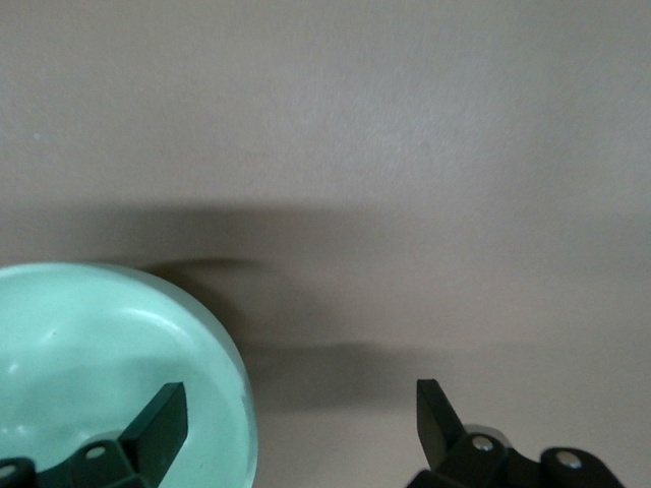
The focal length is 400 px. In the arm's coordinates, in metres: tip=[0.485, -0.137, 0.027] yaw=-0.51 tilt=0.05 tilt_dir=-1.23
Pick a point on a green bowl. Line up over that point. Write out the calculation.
Green bowl: pixel (92, 377)
Spot straight below the gripper: (303, 363)
Error right in the image: about -0.098 m
Error up in the image: about -0.003 m
Image right, in the arm's axes = (cos(yaw), sin(yaw)) = (cos(-0.51), sin(-0.51)) = (0.873, -0.488)
Image up, in the arm's axes = (-sin(yaw), cos(yaw)) = (0.488, 0.873)
Move = error right * image right + error up * image up = -0.098 * (0.873, -0.488) + (-0.003) * (0.488, 0.873) = (-0.087, 0.045) m
New position = tip + move = (0.485, -0.137) + (-0.087, 0.045) = (0.398, -0.092) m
Length of the move = sqrt((-0.087)^2 + 0.045^2) = 0.098 m
Lined up to begin with (within 0.02 m)? 0.098 >= 0.02, so no
